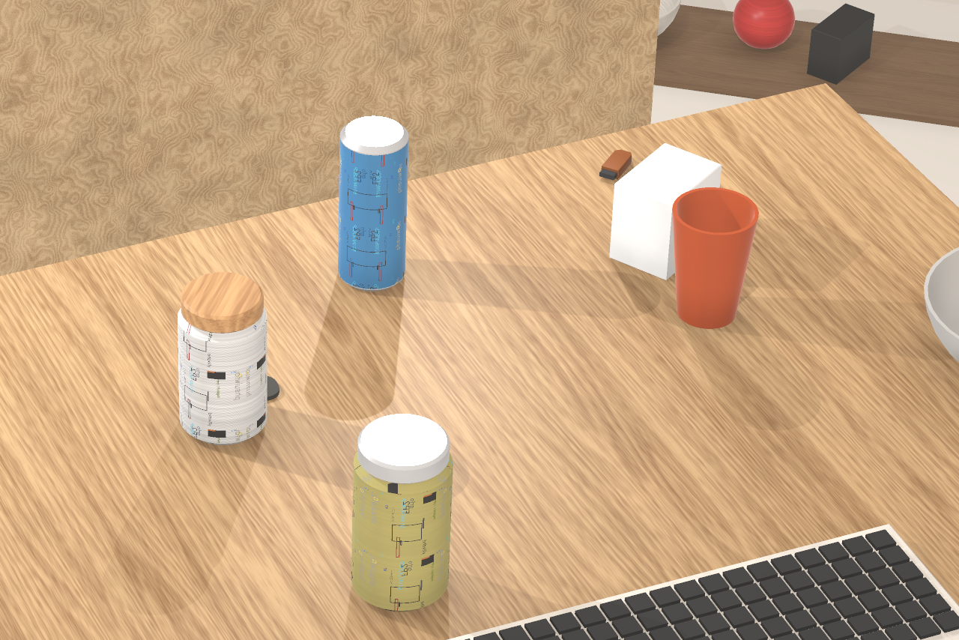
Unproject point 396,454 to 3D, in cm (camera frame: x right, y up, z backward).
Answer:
(-5.6, -9.0, -223.8)

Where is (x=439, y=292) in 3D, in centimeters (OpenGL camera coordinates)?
(-3.2, 2.1, -261.9)

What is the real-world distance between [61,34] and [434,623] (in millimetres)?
826

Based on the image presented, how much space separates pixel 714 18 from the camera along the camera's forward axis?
420.0cm

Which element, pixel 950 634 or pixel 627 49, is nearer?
pixel 950 634

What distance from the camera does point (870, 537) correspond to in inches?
92.94

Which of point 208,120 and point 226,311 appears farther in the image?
point 208,120

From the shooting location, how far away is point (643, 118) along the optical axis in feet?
10.668

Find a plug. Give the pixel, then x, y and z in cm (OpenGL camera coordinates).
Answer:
[616,164], at (11.3, 12.9, -276.4)

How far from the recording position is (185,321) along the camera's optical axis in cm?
240.2

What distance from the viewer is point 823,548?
2.348 metres

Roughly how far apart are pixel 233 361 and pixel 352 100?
721 millimetres

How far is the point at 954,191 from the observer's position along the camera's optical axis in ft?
12.816

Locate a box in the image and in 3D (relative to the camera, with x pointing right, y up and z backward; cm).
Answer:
(653, 207), at (13.7, 8.8, -261.4)

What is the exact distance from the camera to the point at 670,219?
8.562ft

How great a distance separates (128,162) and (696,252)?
67.1cm

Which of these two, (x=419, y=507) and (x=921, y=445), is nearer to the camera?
(x=419, y=507)

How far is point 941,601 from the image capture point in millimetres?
2306

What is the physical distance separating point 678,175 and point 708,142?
18.5 centimetres
